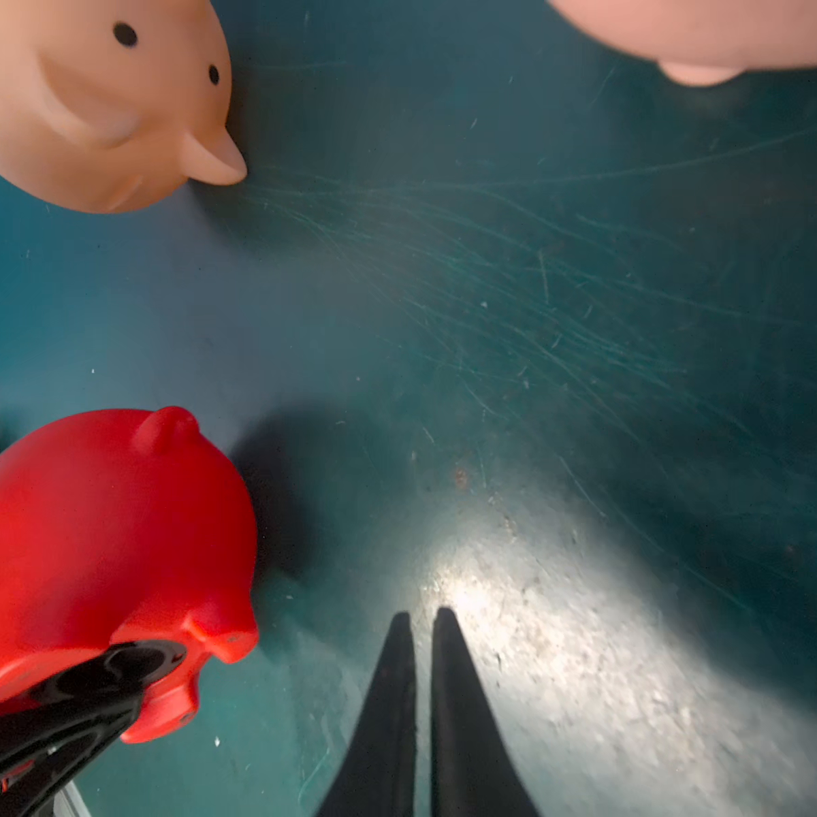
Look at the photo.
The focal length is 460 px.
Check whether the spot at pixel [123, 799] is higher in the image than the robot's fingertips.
Nope
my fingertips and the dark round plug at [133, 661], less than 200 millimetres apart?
Yep
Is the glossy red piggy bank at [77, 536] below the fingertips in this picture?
Nope
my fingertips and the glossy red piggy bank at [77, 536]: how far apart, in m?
0.120
